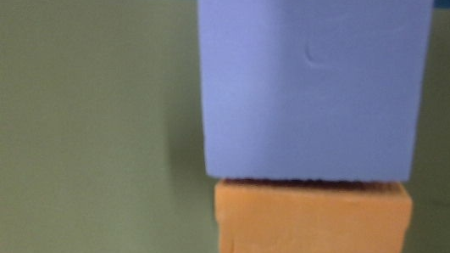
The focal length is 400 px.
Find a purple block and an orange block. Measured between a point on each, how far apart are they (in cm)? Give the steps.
Purple block: at (313, 55), depth ≈ 10.0 cm
Orange block: at (311, 249), depth ≈ 11.9 cm
Difference across the image ≈ 5.2 cm
Depth difference = 11.9 - 10.0 = 1.9 cm
Straight-line distance = √(difference across the image² + depth difference²) = √(5.2² + 1.9²) = 5.5 cm
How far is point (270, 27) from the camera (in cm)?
9.9
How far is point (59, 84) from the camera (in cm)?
17.8
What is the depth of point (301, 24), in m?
0.098
